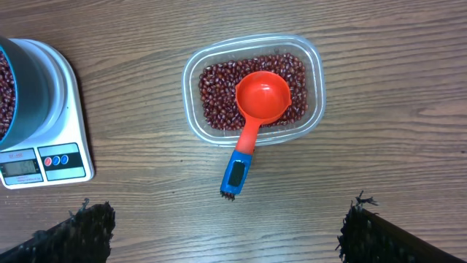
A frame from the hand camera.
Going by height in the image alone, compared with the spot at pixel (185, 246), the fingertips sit higher.
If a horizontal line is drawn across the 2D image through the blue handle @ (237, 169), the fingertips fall below it.
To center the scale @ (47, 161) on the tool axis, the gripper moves 284 millimeters to the left and 122 millimeters down.
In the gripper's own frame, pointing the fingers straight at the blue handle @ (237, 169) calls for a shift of 6 millimeters to the right and 73 millimeters down.
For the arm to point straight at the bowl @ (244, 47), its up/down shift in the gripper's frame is 45 millimeters up.
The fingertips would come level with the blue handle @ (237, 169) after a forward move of 144 millimeters.
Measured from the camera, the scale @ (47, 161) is 361 millimeters away.
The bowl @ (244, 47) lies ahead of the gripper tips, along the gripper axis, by 214 millimeters.
